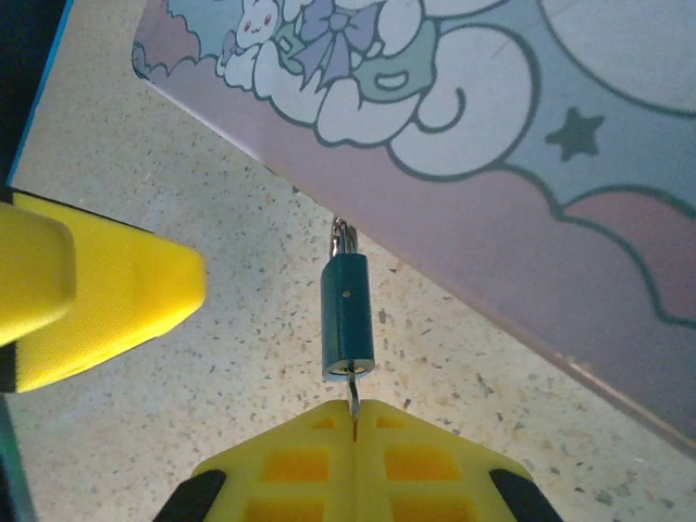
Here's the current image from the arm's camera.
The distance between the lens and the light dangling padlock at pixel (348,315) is 9.0 cm.
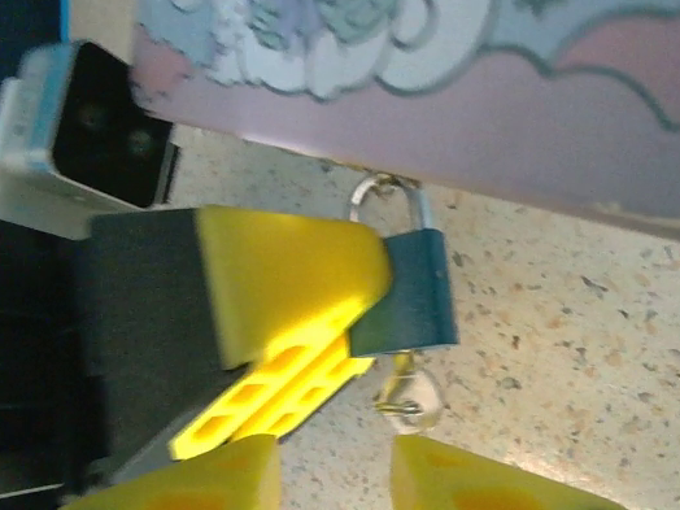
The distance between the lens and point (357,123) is 7.6 cm.
